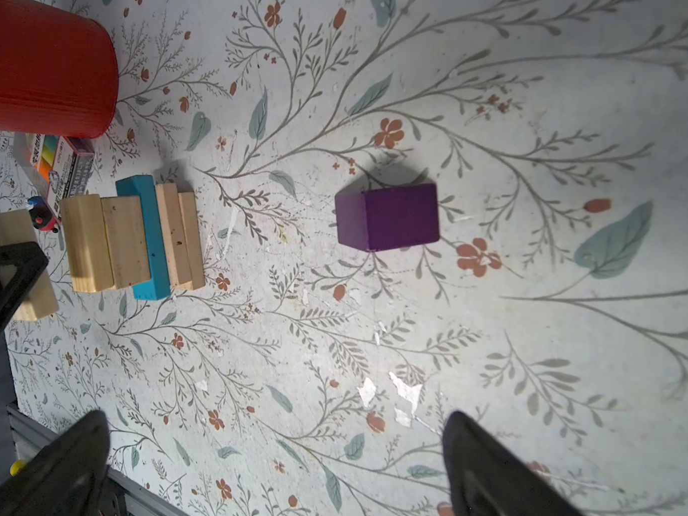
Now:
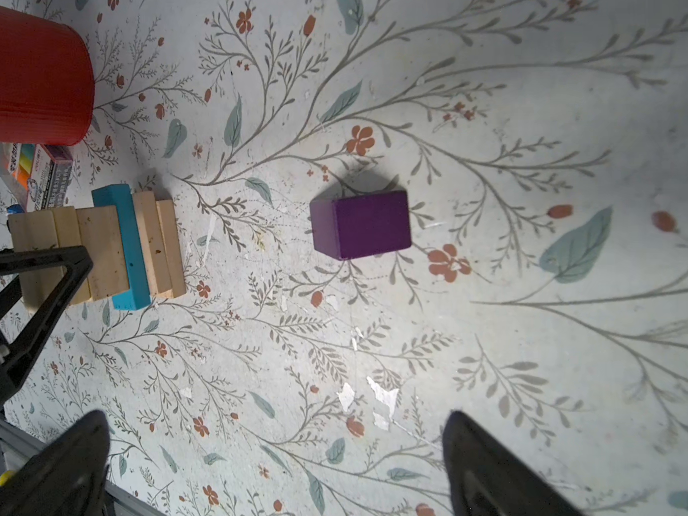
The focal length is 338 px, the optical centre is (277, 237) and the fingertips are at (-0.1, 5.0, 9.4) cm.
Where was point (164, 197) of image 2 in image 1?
[186, 189]
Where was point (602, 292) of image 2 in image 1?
[640, 288]
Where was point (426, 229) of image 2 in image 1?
[456, 223]
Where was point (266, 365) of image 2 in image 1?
[285, 359]
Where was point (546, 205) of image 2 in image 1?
[583, 199]
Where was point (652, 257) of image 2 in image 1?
out of view
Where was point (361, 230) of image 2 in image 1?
[387, 223]
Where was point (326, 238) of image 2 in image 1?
[352, 231]
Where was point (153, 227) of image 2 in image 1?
[175, 218]
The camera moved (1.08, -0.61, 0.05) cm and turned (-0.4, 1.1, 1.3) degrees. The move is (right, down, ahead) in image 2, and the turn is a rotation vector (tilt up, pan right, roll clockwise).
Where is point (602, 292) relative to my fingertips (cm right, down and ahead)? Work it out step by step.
In image 1: (640, 288)
Lens distortion: small
With the camera's turn undone = (640, 288) rotated by (0.4, -1.1, -1.3) degrees = (627, 277)
Shift in x = 627 - 602 = 25 px
Pixels from centre = 627 - 277 = 350 px
Depth = (focal length * move right - pixels from centre * move ahead) / shift = (338 * 1.08 - 350 * 0.05) / 25 = (365.04 - 17.5) / 25 = 347.54 / 25 = 13.9 cm
Right of the camera: about 13.5 cm
Down from the camera: about 2.1 cm
Offset = (right, down, depth) - fingertips = (13.5, 2.1, 13.9) - (-0.1, 5.0, 9.4) = (13.6, -2.9, 4.5) cm
Between the fingers? no
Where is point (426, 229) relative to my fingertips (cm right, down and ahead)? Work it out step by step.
In image 1: (456, 223)
Lens distortion: small
With the camera's turn undone = (456, 223) rotated by (0.4, -1.1, -1.3) degrees = (447, 217)
Shift in x = 447 - 426 = 21 px
Pixels from centre = 447 - 277 = 170 px
Depth = (focal length * move right - pixels from centre * move ahead) / shift = (338 * 1.08 - 170 * 0.05) / 21 = (365.04 - 8.5) / 21 = 356.54 / 21 = 17.0 cm
Right of the camera = (x - centre x) * depth / focal length = (426 - 277) * 17.0 / 338 = 7.5 cm
Down from the camera = (y - centre y) * depth / focal length = (229 - 237) * 17.0 / 338 = -0.4 cm
Offset = (right, down, depth) - fingertips = (7.5, -0.4, 17.0) - (-0.1, 5.0, 9.4) = (7.6, -5.4, 7.6) cm
Between the fingers? no
